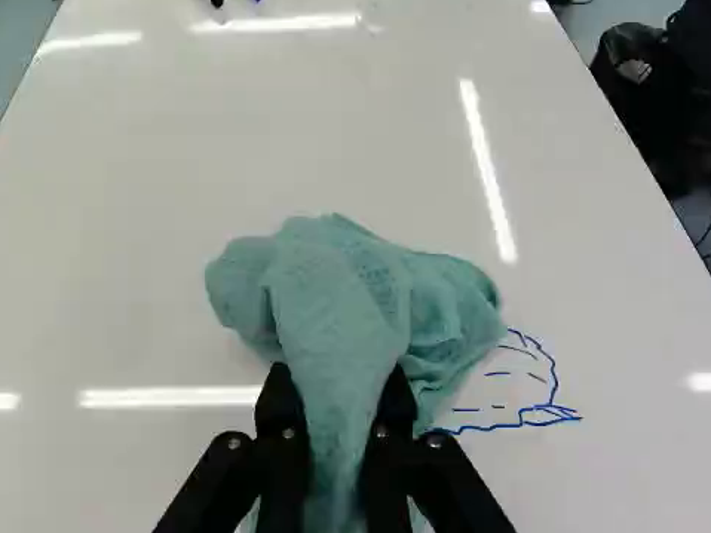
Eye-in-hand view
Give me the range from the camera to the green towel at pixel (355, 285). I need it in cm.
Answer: That's 15.9 cm.
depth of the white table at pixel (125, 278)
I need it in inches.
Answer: It's 10.0 in away.
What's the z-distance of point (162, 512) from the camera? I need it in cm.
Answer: It's 17.9 cm away.
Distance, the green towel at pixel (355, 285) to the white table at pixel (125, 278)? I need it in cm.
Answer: Approximately 19.6 cm.
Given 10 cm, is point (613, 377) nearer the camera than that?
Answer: no
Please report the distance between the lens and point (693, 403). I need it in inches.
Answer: Approximately 8.7 in.
